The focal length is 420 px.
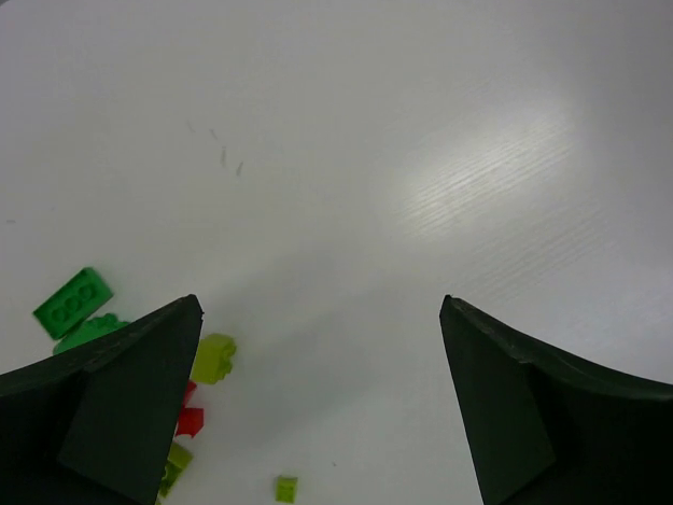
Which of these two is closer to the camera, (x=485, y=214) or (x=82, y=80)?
(x=485, y=214)

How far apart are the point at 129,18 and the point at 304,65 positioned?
0.156m

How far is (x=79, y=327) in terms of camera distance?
0.357 m

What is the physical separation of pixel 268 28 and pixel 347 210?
0.164 m

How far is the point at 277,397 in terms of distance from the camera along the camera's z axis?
1.168 feet

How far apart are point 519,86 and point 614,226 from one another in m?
0.132

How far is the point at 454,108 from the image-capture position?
33.5 centimetres

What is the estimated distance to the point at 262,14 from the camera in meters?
0.346

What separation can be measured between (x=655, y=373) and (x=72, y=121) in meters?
0.524

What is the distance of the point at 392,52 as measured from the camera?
13.31 inches

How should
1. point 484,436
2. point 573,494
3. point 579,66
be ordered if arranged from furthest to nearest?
point 579,66 → point 484,436 → point 573,494

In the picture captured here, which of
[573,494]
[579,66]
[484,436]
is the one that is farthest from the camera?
[579,66]

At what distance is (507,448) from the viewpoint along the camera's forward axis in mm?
93

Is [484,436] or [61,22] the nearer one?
[484,436]

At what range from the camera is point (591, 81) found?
325mm

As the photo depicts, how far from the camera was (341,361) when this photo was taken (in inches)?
13.77

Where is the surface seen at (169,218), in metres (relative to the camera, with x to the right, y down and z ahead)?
(-0.142, -0.029, 0.359)

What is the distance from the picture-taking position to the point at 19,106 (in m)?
0.366

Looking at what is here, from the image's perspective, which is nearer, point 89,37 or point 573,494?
point 573,494

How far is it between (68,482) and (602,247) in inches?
14.28

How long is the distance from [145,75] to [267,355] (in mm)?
259

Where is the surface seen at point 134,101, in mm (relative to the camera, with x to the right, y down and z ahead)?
(-173, -128, 358)

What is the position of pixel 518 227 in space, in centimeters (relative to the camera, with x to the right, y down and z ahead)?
(14.4, -2.0, 33.3)
